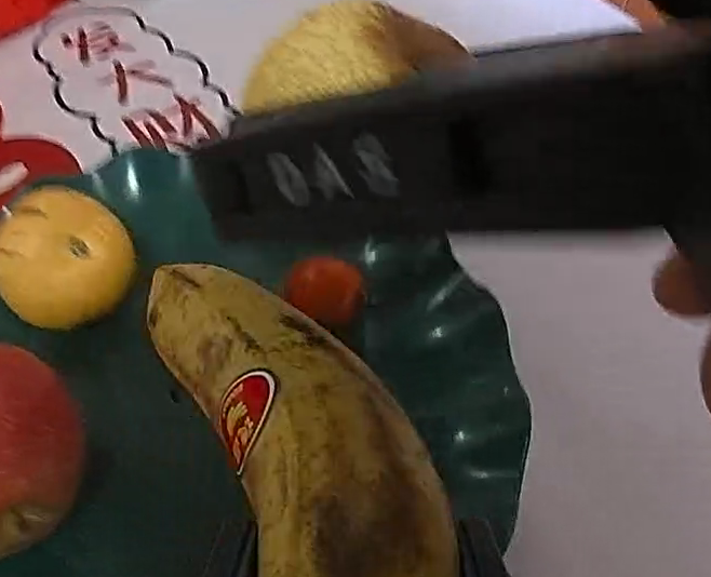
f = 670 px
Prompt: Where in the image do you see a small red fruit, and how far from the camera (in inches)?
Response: [327, 285], 10 inches

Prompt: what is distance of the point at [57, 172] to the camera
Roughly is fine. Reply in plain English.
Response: Somewhere near 12 inches.

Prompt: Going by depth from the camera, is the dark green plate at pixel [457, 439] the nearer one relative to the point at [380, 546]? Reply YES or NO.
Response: NO.

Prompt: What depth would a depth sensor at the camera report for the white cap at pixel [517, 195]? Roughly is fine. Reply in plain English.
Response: I don't see the white cap anywhere in the frame.

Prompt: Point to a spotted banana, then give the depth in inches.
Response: [317, 460], 4 inches

